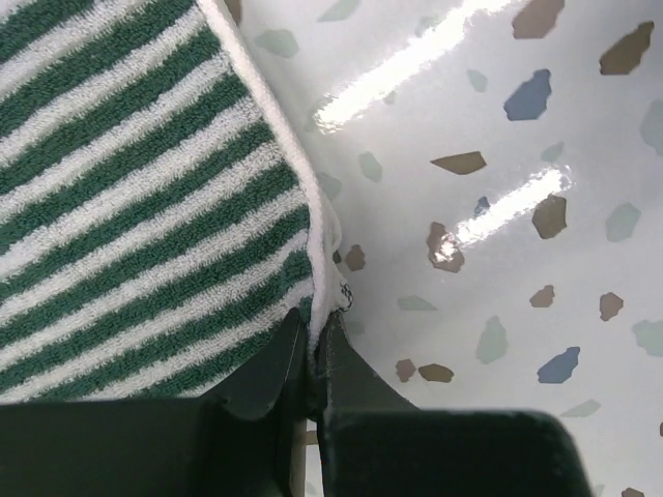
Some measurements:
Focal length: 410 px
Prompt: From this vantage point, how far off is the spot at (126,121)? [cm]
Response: 14 cm.

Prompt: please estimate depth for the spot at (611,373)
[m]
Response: 0.16 m.

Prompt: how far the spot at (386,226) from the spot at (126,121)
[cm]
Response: 10 cm.

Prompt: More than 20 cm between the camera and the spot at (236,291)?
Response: Nope.

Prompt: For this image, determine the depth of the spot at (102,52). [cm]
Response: 14 cm.

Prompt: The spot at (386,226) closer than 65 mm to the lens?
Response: Nope.

